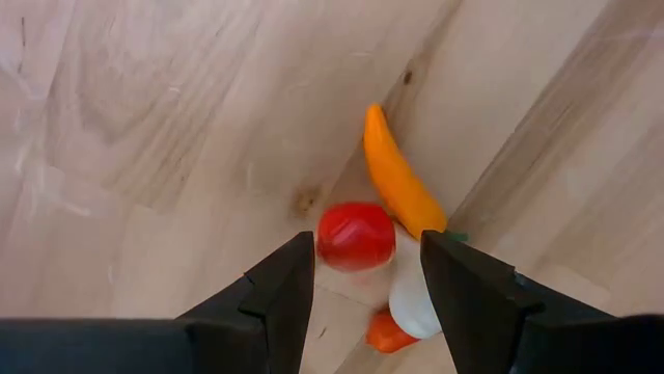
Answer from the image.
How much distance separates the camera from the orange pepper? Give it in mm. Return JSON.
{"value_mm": 114}
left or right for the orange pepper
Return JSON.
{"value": "right"}
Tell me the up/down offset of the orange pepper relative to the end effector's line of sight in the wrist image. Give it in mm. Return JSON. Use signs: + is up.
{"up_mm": 18}
